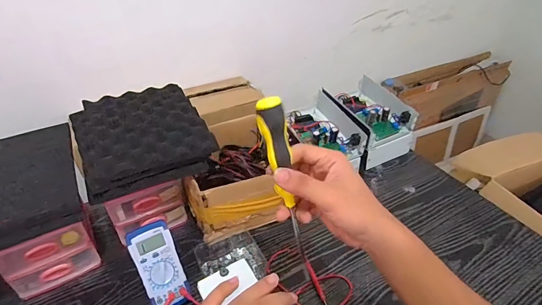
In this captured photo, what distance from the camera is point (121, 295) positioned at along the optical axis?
1.937 feet

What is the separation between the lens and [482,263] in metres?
0.64

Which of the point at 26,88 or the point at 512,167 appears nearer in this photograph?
the point at 512,167

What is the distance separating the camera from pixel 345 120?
791 mm

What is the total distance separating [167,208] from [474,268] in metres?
0.59

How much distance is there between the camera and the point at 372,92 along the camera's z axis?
0.92 meters

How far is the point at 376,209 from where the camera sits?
0.36 metres

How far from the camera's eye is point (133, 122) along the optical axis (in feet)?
2.02

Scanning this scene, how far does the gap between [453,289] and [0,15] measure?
1616 mm

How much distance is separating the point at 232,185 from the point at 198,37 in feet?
4.42

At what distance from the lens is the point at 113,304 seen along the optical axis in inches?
22.73

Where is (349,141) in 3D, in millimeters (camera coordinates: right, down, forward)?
(178, -24, 771)

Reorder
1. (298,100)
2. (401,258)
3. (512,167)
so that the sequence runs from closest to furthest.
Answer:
(401,258) → (512,167) → (298,100)

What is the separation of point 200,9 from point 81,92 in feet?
2.26

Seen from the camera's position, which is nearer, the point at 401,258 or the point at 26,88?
the point at 401,258

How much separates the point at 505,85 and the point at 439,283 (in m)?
1.94

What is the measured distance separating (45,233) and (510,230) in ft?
2.89

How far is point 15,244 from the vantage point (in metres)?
0.55

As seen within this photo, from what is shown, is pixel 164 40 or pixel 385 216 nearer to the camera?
pixel 385 216

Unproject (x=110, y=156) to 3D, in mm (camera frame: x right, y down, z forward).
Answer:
(-262, 6, 557)

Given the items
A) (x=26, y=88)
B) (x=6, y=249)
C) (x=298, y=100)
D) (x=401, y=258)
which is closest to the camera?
(x=401, y=258)

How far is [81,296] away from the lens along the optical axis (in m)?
0.59

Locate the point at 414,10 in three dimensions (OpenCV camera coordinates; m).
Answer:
(0.631, -0.624, 1.499)
